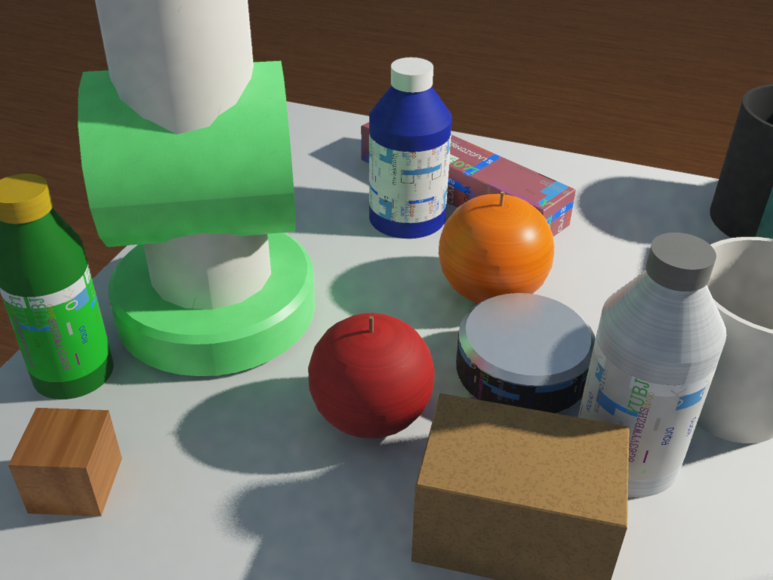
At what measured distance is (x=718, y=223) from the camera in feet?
2.224

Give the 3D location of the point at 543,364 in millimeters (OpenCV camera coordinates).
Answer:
(93, 44, 502)

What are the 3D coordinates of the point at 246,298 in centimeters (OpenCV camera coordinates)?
(-9.0, 0.6, 54.7)

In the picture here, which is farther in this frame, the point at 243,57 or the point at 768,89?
the point at 768,89

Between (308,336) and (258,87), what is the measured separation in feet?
0.574

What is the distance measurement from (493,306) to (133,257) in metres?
0.246

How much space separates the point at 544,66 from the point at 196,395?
2383 mm

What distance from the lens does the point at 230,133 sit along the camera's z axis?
0.466 metres

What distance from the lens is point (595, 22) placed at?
298.9 centimetres

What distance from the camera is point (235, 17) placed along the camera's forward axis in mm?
449

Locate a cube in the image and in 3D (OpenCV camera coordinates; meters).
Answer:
(66, 461), at (-0.164, 0.088, 0.434)

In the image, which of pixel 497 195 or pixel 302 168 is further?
pixel 302 168

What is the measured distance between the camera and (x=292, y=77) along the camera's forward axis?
8.545ft

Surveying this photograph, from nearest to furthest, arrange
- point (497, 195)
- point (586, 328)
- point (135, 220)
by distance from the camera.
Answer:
1. point (135, 220)
2. point (586, 328)
3. point (497, 195)

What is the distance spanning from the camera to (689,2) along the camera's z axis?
124.12 inches

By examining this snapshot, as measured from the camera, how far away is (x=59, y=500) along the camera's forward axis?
44.9 centimetres

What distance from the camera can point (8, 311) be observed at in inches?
19.26

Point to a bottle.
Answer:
(657, 359)

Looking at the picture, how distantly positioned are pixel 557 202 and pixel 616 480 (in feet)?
0.948
